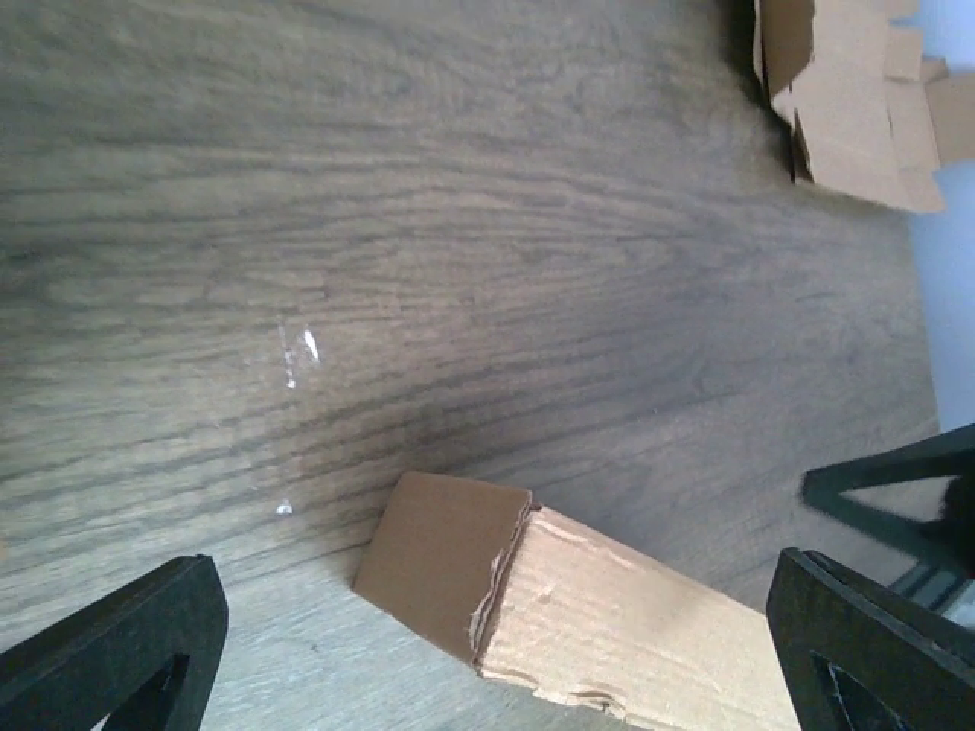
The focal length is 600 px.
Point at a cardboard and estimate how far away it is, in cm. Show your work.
Position in the image: (546, 605)
Edges: (549, 699), (628, 548)
Size in the image = √((628 − 549)² + (699 − 548)²) = 170 px
Physical size ≈ 5.3 cm
Distance = focal length × physical size ÷ size in the image = 600 × 5.3 ÷ 170 = 18.7 cm
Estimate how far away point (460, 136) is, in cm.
28.6
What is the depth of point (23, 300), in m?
0.185
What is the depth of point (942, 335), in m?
0.602
